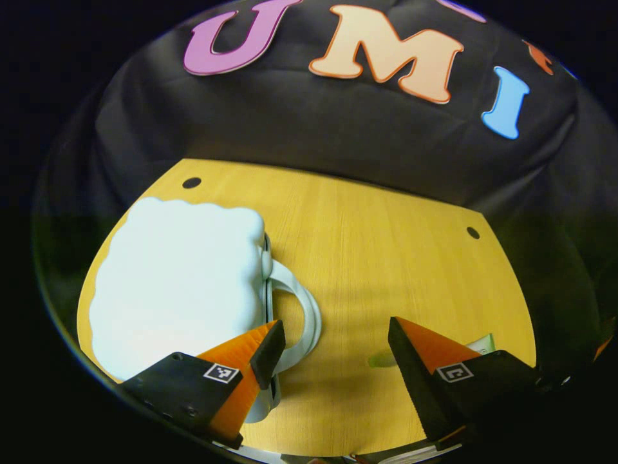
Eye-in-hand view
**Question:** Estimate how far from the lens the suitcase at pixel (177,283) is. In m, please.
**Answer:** approx. 0.17 m

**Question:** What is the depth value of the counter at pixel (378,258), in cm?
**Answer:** approx. 37 cm

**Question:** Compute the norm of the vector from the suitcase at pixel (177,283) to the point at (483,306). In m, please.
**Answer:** approx. 0.53 m

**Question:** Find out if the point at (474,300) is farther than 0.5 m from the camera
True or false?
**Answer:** false

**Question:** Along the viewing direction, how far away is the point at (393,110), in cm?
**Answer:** approx. 41 cm

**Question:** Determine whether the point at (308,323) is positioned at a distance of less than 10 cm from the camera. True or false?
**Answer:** false

